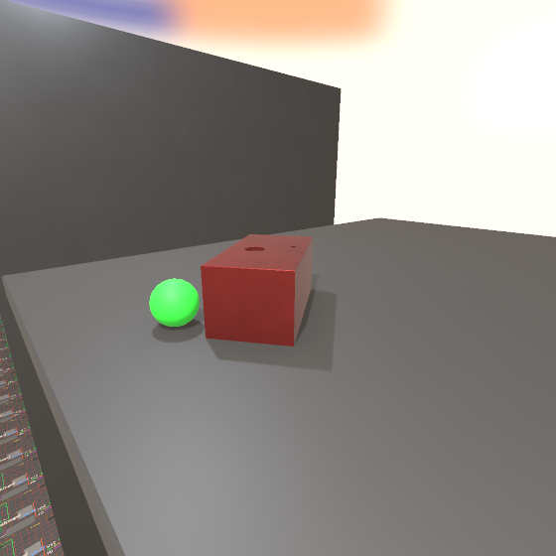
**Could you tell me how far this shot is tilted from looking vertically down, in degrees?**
73

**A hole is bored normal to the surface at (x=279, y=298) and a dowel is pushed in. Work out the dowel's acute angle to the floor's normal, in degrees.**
90

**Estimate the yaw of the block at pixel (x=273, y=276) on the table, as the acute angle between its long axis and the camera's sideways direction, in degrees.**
79

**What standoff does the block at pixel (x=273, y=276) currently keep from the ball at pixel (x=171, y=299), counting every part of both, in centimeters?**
1.4

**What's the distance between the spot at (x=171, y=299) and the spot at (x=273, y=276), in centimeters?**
9.1

